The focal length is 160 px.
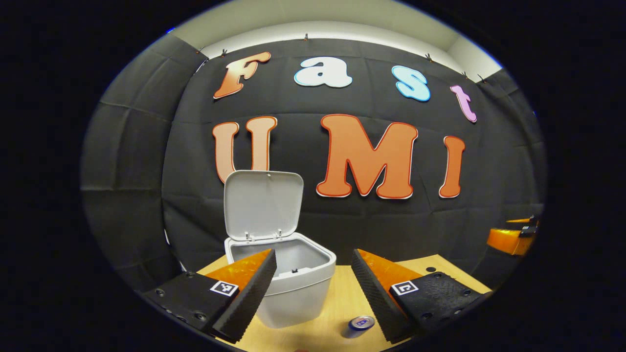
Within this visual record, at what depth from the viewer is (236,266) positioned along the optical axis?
9.8cm

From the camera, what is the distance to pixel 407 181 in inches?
19.58

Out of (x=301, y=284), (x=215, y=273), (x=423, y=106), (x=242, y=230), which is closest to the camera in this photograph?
(x=215, y=273)

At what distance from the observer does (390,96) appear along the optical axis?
0.491m

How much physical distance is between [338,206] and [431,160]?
42.4 cm

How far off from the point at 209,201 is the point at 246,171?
0.418 metres

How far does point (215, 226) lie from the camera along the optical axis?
59.6 centimetres

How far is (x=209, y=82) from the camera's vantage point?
58.3 centimetres

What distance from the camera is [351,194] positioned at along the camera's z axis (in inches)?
20.77

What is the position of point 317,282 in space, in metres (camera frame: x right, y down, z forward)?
(0.007, 0.233, 0.250)

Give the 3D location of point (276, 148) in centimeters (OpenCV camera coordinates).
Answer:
(-13.5, -12.6, 54.4)

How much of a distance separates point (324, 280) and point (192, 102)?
3.510ft

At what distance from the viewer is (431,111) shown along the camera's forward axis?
471 mm

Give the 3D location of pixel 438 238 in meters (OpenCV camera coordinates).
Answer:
(0.582, 0.312, 0.506)

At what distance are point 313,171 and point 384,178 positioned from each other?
25.1 centimetres

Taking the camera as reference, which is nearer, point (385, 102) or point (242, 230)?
point (242, 230)

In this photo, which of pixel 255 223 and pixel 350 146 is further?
pixel 350 146

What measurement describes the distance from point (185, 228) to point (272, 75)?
0.987 m

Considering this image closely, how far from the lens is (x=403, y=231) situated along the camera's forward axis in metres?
0.522

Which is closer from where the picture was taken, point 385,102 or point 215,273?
point 215,273

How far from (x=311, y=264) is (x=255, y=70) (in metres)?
0.944

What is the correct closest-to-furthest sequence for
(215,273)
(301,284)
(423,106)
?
1. (215,273)
2. (301,284)
3. (423,106)

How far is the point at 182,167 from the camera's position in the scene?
589 millimetres
